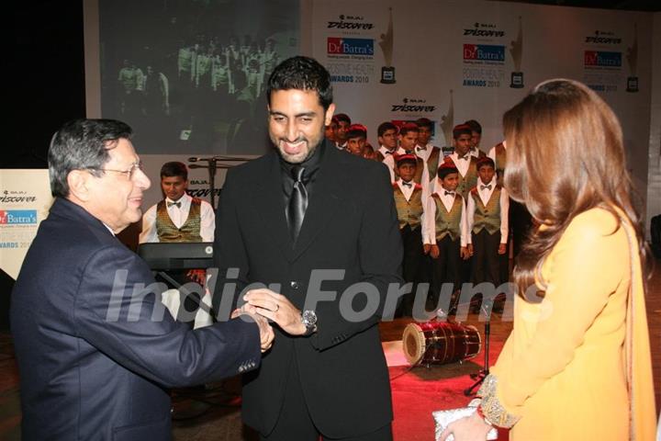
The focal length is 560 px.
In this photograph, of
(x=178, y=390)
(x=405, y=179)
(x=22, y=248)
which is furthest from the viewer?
(x=405, y=179)

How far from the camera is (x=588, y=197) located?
1483 millimetres

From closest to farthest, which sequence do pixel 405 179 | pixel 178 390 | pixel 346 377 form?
1. pixel 346 377
2. pixel 178 390
3. pixel 405 179

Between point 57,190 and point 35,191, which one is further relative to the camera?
point 35,191

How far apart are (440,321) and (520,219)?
3438 mm

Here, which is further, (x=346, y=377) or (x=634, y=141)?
(x=634, y=141)

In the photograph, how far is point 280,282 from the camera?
6.76 feet

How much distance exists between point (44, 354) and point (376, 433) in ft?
3.76

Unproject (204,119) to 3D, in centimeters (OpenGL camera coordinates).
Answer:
(-195, 156, -868)

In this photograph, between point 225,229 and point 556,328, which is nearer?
point 556,328

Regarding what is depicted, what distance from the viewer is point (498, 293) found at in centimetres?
774

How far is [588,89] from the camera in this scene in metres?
1.57

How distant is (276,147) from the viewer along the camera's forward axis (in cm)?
215

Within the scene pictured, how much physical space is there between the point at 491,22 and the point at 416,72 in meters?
1.72

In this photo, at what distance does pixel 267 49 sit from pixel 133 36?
2.00m

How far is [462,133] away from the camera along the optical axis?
27.7 ft

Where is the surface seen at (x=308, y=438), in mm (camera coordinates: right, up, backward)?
(-78, -792, -2035)

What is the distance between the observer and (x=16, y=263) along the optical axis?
158 inches

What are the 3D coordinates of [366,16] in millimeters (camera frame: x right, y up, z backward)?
(608, 3407, -9391)

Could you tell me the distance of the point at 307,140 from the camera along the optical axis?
2100 mm

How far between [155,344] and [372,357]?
84 centimetres

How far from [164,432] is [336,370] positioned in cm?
62

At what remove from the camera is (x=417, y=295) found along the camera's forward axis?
310 inches
